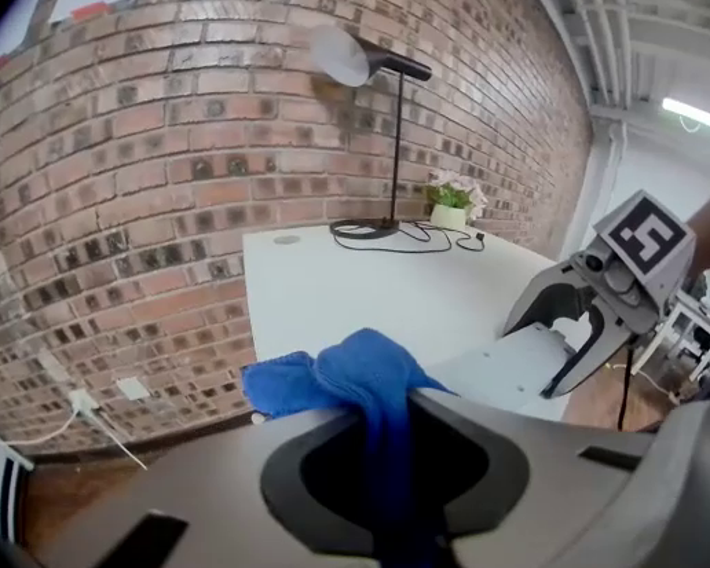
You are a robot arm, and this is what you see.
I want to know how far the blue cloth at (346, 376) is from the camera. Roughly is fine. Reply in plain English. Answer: Close to 100 mm.
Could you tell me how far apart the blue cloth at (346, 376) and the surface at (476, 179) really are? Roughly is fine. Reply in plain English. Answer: approx 990 mm
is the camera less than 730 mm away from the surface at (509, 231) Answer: no
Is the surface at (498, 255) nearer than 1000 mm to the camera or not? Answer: yes
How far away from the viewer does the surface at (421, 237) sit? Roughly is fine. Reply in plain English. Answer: About 532 mm.
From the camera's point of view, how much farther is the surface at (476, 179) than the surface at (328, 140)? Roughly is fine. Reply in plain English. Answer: Around 294 mm, I think.
